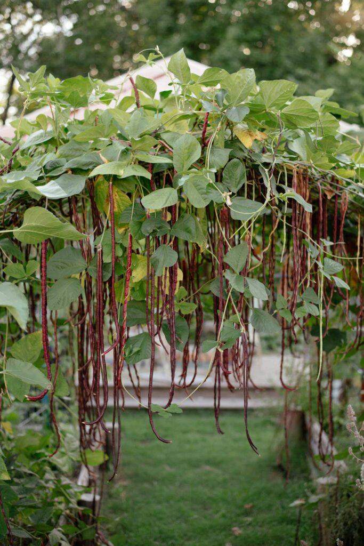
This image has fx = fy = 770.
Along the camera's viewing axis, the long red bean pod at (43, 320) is 1.60 meters out.
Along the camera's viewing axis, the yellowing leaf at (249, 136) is 1.65 meters out.
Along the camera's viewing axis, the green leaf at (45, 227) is 1.49 meters out.
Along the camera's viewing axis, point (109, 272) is 1.65 meters out.
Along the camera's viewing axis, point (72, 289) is 1.63 meters out.
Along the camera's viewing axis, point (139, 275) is 1.68 meters out.
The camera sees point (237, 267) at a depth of 1.59 meters.
